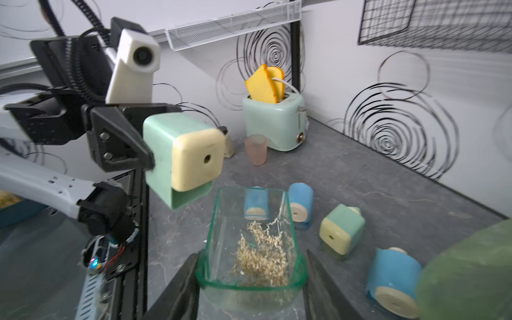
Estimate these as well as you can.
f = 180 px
Question: Is the green pencil sharpener near 185,144 at a distance of less than 8.3 inches from the tips of the gripper fingers?
Answer: Yes.

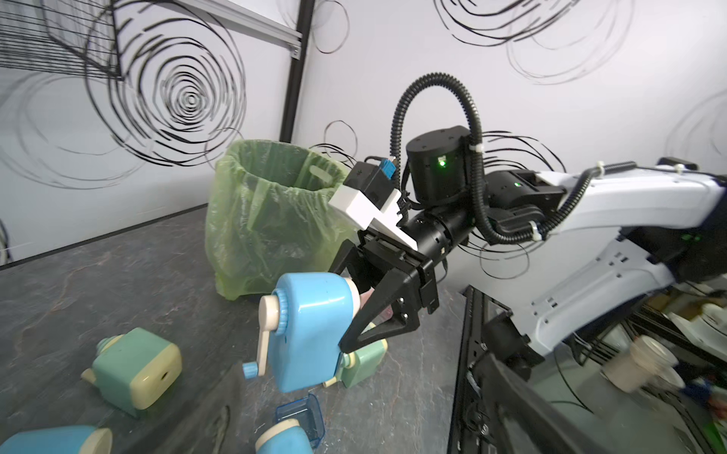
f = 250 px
Question: Is the green bag near 273,229 at a distance of less than 24 inches from the tips of the gripper fingers?
Answer: Yes.

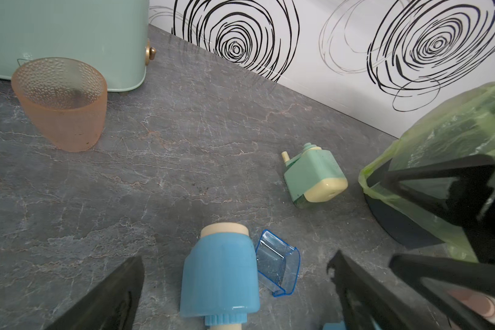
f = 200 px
Question: Is the green sharpener near 316,181 at a distance of less than 4.4 inches from the tips of the gripper fingers?
Answer: No.

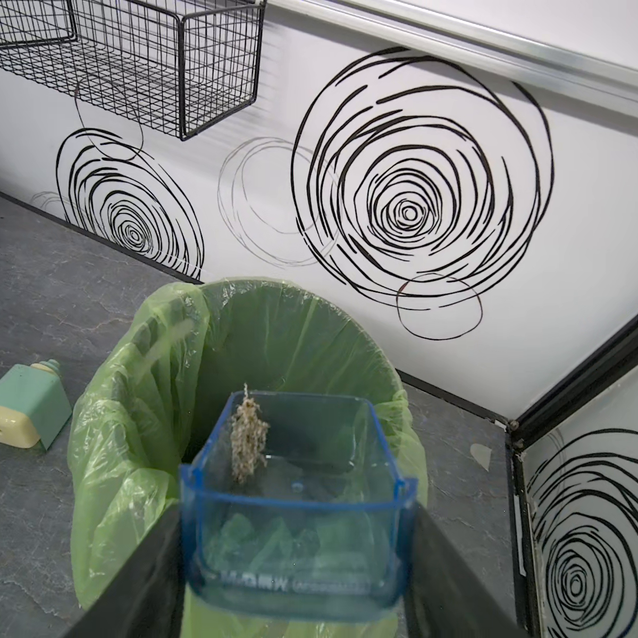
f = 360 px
Question: Is the green bag near 213,337 at a distance of less than 6.7 inches from the tips of the gripper fingers?
Answer: No.

